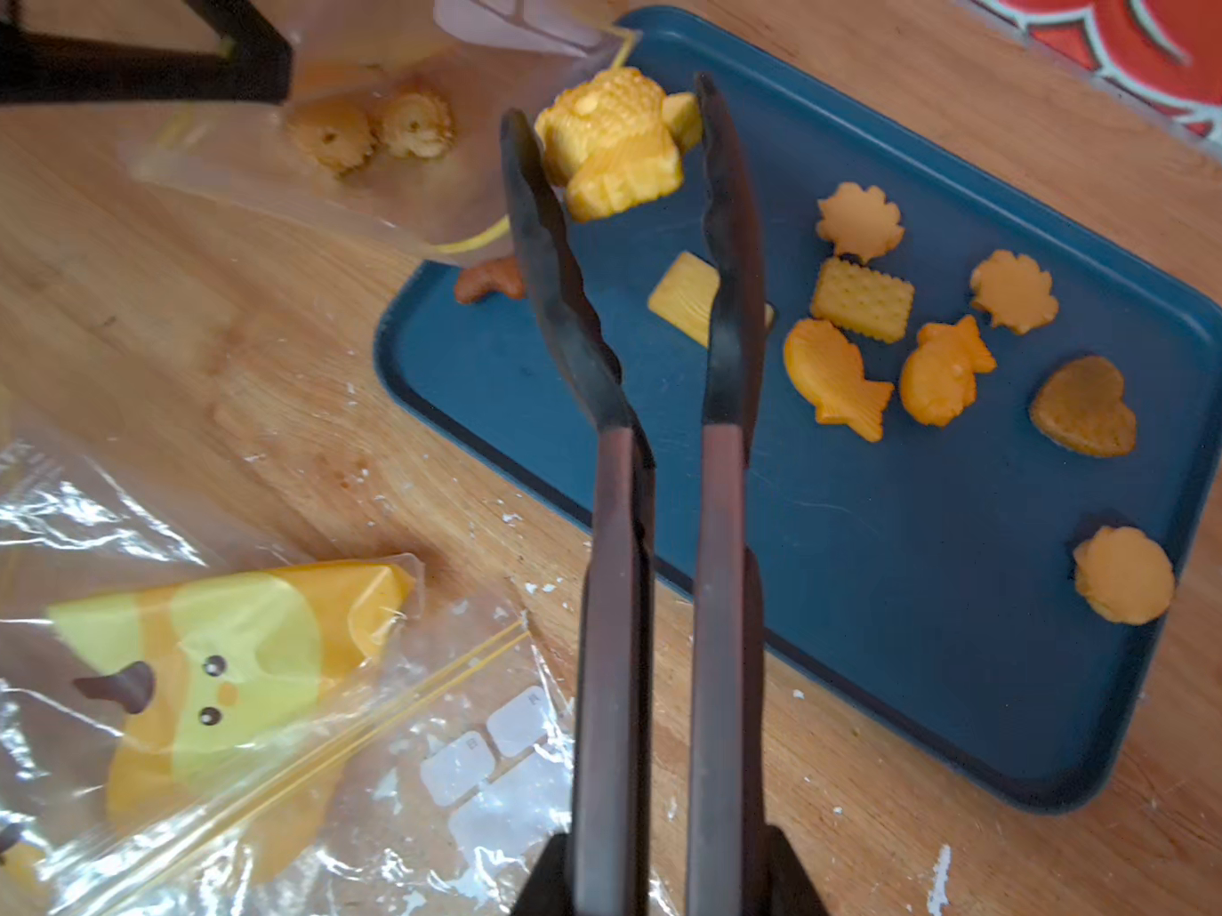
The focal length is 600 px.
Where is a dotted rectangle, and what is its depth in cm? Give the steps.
Pixel: (861, 297)
Edge pixels: (817, 285), (909, 317)
Size in pixels = √((909 − 817)² + (317 − 285)²) = 97 px
True size ≈ 4.9 cm
Distance = focal length × true size ÷ size in pixels = 600 × 4.9 ÷ 97 = 30.3 cm
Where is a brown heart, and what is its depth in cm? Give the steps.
Pixel: (1084, 405)
Edge pixels: (1067, 364), (1095, 456)
Size in pixels = √((1095 − 1067)² + (456 − 364)²) = 96 px
True size ≈ 4.5 cm
Distance = focal length × true size ÷ size in pixels = 600 × 4.5 ÷ 96 = 28.1 cm
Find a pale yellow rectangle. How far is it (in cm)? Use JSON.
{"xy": [687, 297], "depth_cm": 29.9}
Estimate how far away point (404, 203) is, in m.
0.321
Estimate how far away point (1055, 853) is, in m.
0.260
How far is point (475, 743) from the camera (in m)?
0.254
